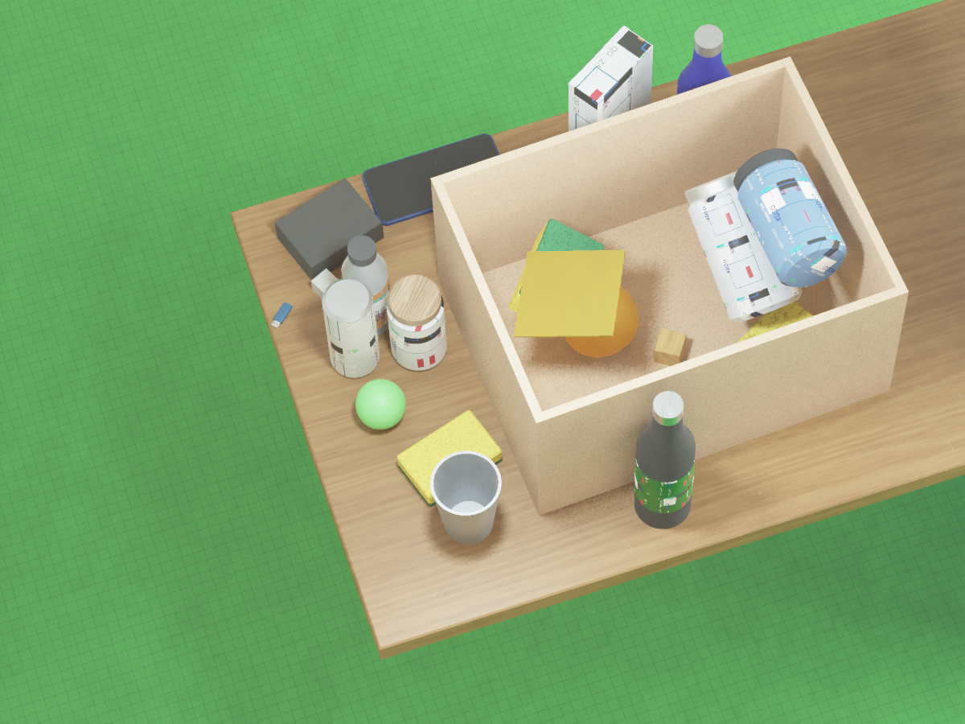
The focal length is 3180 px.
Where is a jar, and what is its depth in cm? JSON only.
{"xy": [789, 218], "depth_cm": 322.5}
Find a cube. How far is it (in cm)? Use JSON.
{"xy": [669, 347], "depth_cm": 338.0}
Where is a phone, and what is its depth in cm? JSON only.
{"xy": [412, 176], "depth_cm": 351.1}
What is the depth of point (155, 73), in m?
4.610
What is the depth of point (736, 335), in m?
3.416
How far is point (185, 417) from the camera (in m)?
4.354
